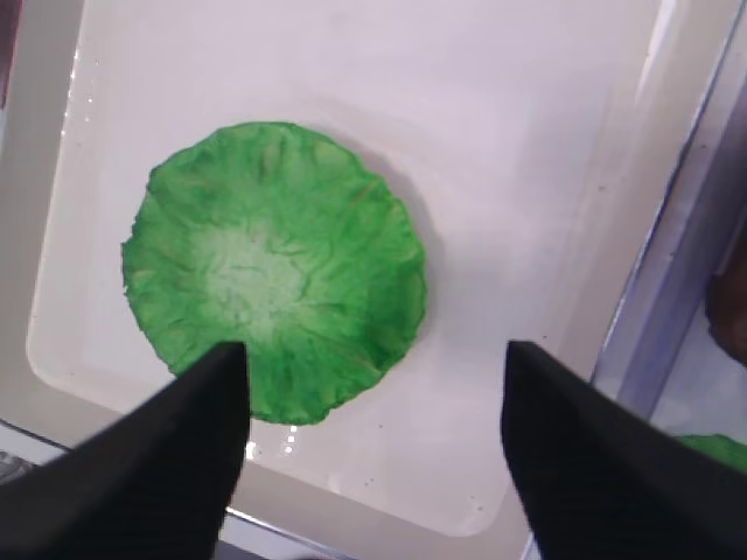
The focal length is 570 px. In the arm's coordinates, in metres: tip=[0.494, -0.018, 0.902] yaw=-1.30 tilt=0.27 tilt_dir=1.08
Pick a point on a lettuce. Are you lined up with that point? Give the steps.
Lettuce: at (269, 244)
Where the gripper would land: (424, 281)
Offset right in the picture ≈ -0.061 m
Offset up in the picture ≈ 0.013 m
Picture right, in the arm's axes = (cos(yaw), sin(yaw)) = (cos(-1.30), sin(-1.30)) = (0.267, -0.964)
Picture up, in the arm's axes = (-sin(yaw), cos(yaw)) = (0.964, 0.267)
Move = offset right × picture right + offset up × picture up = -0.061 × (0.267, -0.964) + 0.013 × (0.964, 0.267) = (-0.004, 0.062) m
New position = tip + move = (0.494, -0.018) + (-0.004, 0.062) = (0.490, 0.044) m
Distance to move = √((-0.004)² + 0.062²) = 0.062 m
Lined up (within 0.02 m)? 0.062 ≥ 0.02, so no
